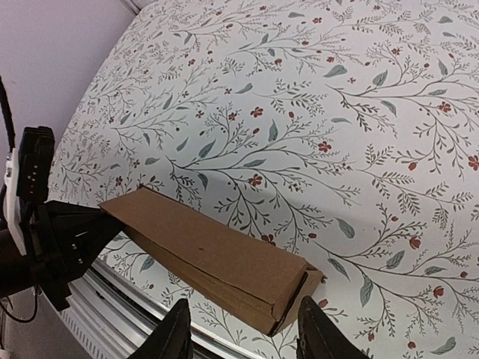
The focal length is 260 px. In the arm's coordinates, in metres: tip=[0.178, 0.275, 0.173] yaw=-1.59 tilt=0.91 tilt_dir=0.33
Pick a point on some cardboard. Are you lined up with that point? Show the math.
Cardboard: at (257, 280)
Where the gripper would land if it went straight down: (274, 301)
Error right in the picture ≈ -0.011 m
Error up in the picture ≈ 0.012 m
Picture right, in the arm's axes = (cos(yaw), sin(yaw)) = (cos(-1.59), sin(-1.59)) = (-0.019, -1.000)
Picture up, in the arm's axes = (-sin(yaw), cos(yaw)) = (1.000, -0.019)
Move = error right × picture right + error up × picture up = -0.011 × (-0.019, -1.000) + 0.012 × (1.000, -0.019) = (0.012, 0.011) m
Goal = tip + move = (0.178, 0.275) + (0.012, 0.011) = (0.190, 0.286) m
Distance to move = √(0.012² + 0.011²) = 0.016 m
Lined up (within 0.02 m)? 0.016 < 0.02, so yes
